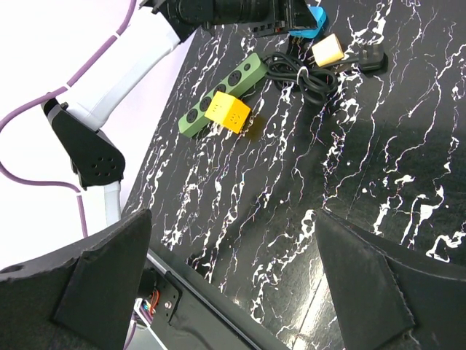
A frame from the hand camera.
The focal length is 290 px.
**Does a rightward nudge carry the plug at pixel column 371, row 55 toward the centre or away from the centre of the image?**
Away from the centre.

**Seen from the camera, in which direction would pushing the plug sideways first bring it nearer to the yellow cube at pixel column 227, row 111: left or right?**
Left.

